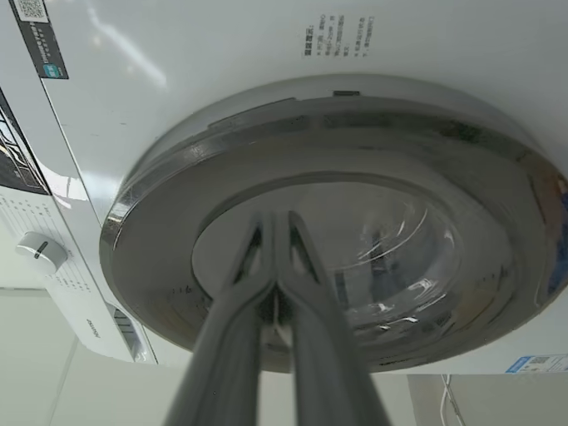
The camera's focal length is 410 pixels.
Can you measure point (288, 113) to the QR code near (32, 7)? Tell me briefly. Approximately 18.9 cm.
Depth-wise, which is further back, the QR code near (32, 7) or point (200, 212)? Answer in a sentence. Point (200, 212) lies farther out.
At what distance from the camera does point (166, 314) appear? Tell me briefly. Around 49.3 cm.
